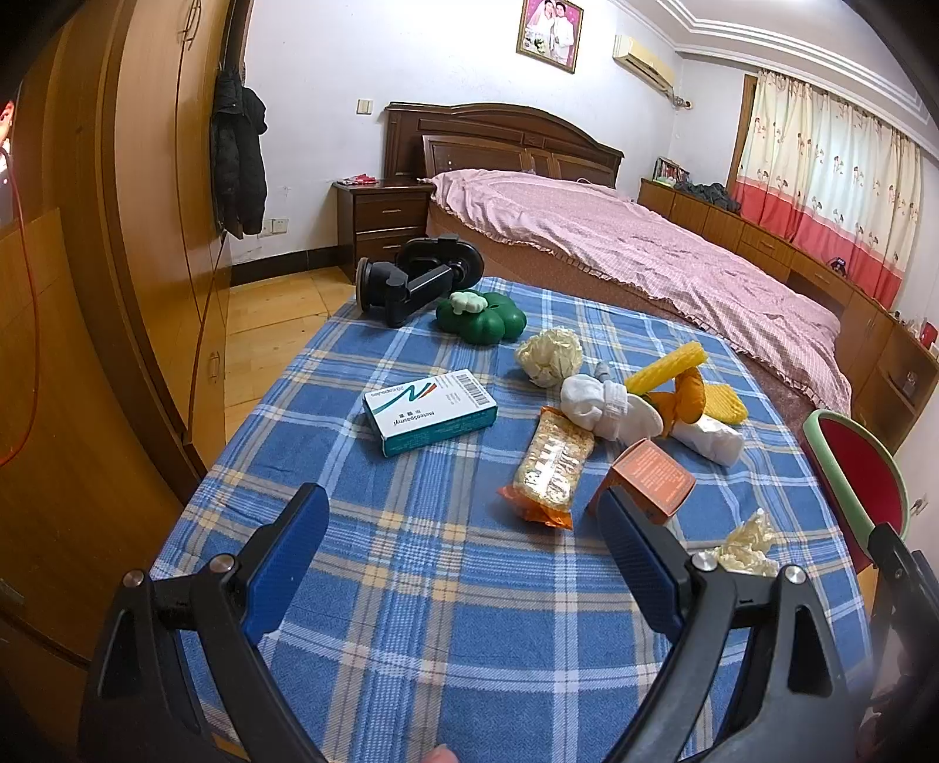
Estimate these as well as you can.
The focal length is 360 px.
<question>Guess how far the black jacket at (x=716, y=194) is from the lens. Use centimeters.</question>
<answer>230.9</answer>
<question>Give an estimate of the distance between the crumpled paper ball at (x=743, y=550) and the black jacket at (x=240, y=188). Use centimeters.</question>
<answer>164.8</answer>
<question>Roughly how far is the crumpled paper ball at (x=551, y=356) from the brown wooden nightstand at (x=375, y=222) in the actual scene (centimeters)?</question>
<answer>161.8</answer>
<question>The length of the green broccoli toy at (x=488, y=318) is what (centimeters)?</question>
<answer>9.6</answer>
